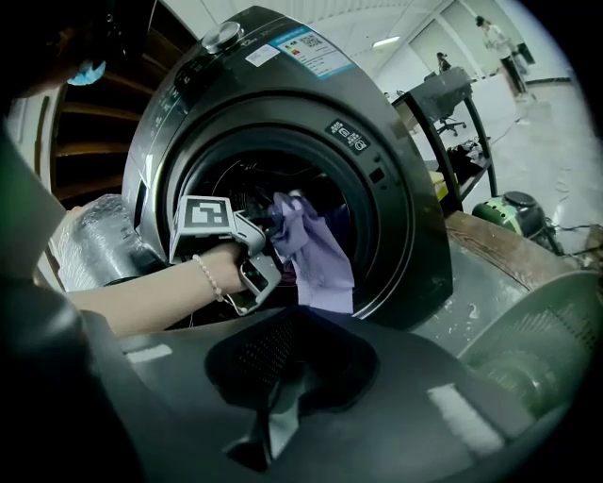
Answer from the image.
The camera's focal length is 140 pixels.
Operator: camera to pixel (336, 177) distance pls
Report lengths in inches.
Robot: 7.1 inches
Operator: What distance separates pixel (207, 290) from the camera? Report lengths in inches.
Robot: 5.5 inches
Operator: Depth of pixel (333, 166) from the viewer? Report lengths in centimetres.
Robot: 17.3 centimetres
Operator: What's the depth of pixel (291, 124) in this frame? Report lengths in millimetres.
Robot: 152 millimetres
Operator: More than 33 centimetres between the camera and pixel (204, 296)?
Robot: no
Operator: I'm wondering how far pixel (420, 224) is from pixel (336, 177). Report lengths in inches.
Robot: 6.2 inches
